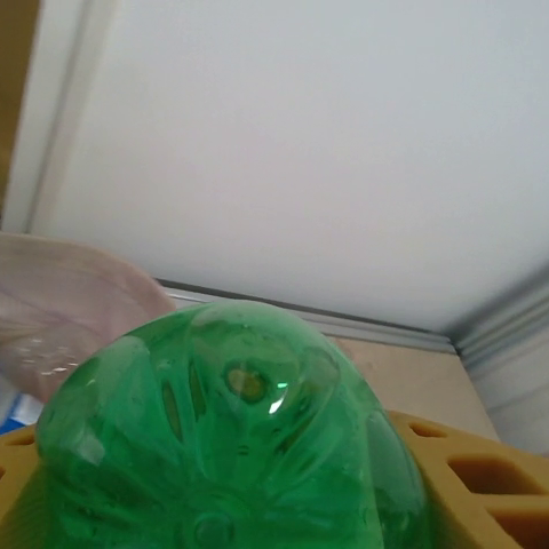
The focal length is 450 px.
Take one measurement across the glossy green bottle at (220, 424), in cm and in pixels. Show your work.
True size ~ 6.0 cm
Edge pixels: (38, 424), (390, 424)
Size in pixels = 390 - 38 = 352 px
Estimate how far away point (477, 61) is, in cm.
52.1
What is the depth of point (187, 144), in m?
0.565
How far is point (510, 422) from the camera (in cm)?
90.3
